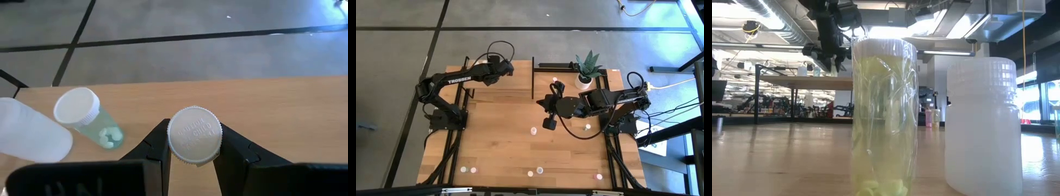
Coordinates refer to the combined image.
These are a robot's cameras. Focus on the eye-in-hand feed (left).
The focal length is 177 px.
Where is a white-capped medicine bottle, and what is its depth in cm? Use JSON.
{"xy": [194, 135], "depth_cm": 8.4}
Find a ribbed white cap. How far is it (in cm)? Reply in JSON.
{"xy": [173, 142], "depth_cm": 8.3}
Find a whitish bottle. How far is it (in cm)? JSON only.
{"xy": [27, 137], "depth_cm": 12.2}
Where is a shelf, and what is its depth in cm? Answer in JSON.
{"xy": [261, 103], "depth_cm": 16.8}
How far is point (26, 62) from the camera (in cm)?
171.9
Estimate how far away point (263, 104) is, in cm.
16.7
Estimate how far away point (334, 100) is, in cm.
16.5
